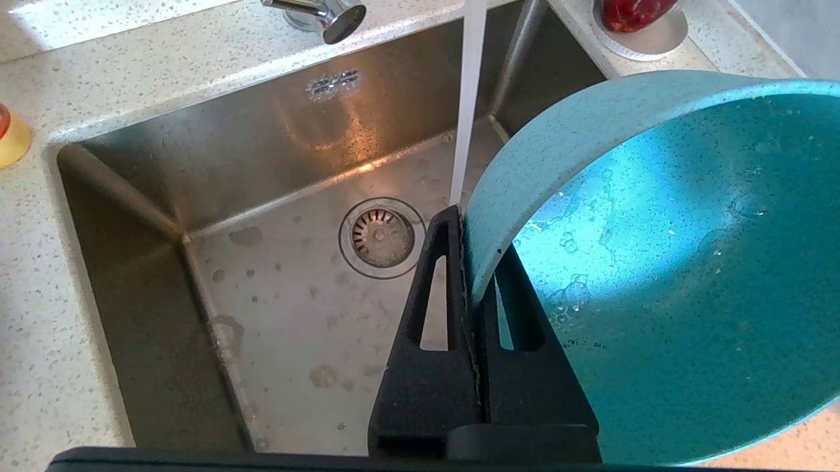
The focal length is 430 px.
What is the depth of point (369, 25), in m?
0.436
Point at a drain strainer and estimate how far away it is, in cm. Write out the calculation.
Pixel: (380, 233)
Endpoints: (372, 276), (389, 198)
Size in the image = √((389 - 372)² + (276 - 198)²) = 80 px
Real size ≈ 11.1 cm
Depth = focal length · real size / size in the image = 430 · 11.1 / 80 = 59.7 cm
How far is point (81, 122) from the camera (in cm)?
36.4
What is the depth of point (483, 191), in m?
0.120
